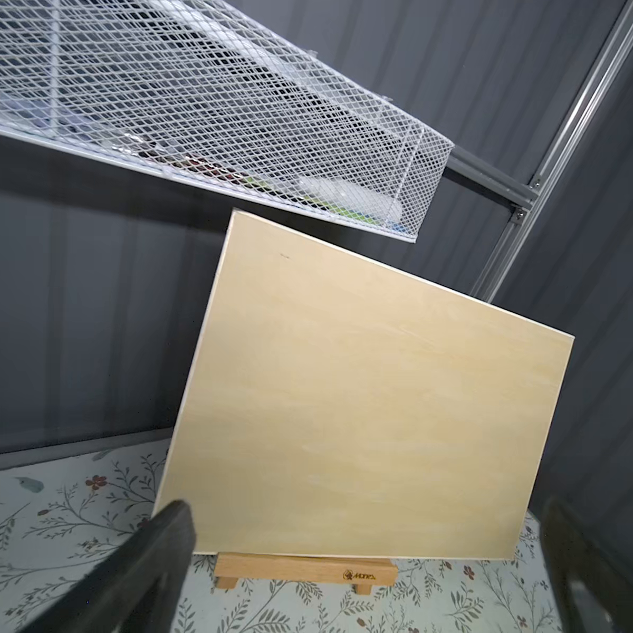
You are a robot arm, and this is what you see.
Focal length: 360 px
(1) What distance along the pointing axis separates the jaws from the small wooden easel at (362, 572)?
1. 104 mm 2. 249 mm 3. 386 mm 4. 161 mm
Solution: 4. 161 mm
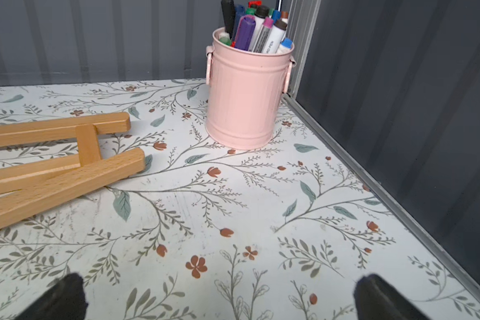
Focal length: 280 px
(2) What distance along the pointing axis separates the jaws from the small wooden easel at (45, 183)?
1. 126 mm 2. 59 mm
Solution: 1. 126 mm
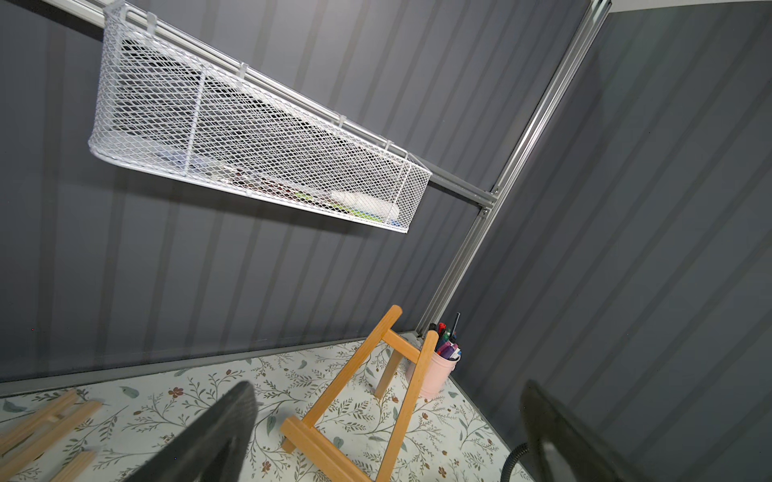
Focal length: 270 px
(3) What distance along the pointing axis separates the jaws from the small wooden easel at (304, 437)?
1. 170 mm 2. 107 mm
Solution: 1. 170 mm
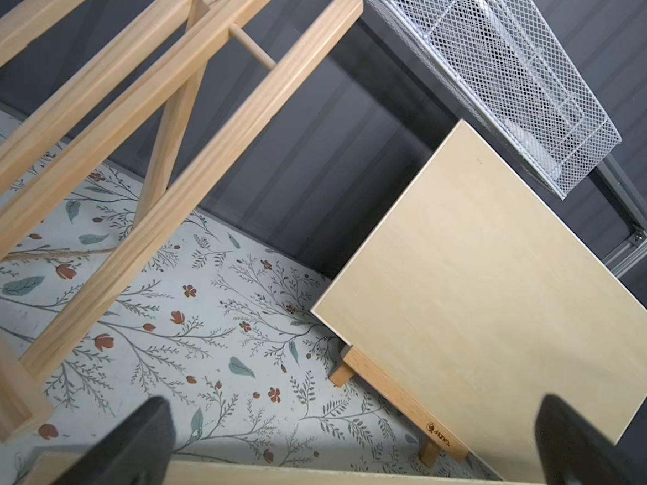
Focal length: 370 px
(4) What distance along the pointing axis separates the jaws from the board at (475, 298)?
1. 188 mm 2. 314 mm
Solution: 2. 314 mm
